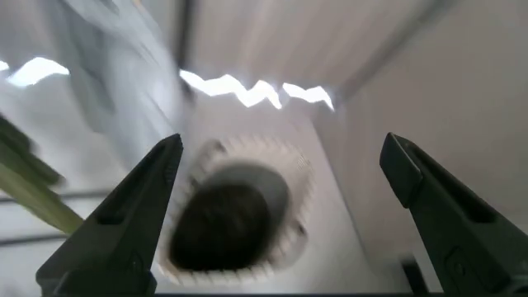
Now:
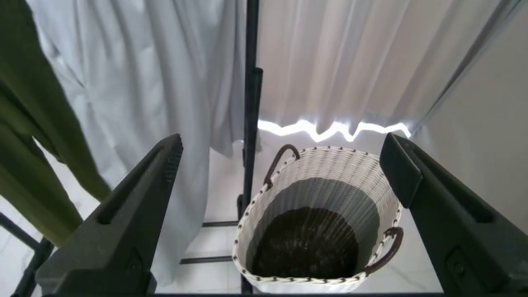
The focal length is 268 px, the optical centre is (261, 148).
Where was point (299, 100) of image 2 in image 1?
[229, 58]
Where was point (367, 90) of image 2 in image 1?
[297, 58]
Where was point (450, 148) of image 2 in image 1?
[357, 125]
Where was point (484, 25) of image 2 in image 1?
[408, 18]
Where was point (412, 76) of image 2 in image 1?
[340, 52]
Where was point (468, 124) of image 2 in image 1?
[374, 108]
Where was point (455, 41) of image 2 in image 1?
[382, 27]
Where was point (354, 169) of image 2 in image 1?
[273, 153]
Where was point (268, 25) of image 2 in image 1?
out of view
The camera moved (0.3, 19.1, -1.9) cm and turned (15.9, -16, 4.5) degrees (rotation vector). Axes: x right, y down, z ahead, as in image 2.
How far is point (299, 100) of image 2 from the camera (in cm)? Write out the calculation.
Same point in image 1: (229, 58)
Lens distortion: small
Corrected for the turn = (229, 58) rotated by (-15.9, 16, -4.5) degrees = (301, 135)
Shift in y = 135 - 100 = 35 px
Pixels from centre = 135 - 148 = -13 px
Depth = (focal length * move down - pixels from centre * move ahead) / shift = (268 * 19.1 - (-13) * (-1.9)) / 35 = (5118.8 - 24.7) / 35 = 5094.1 / 35 = 145.5 cm
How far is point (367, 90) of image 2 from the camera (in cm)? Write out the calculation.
Same point in image 1: (297, 58)
Lens distortion: small
Corrected for the turn = (297, 58) rotated by (-15.9, 16, -4.5) degrees = (370, 127)
Shift in y = 127 - 90 = 37 px
Pixels from centre = 127 - 148 = -21 px
Depth = (focal length * move down - pixels from centre * move ahead) / shift = (268 * 19.1 - (-21) * (-1.9)) / 37 = (5118.8 - 39.9) / 37 = 5078.9 / 37 = 137.3 cm
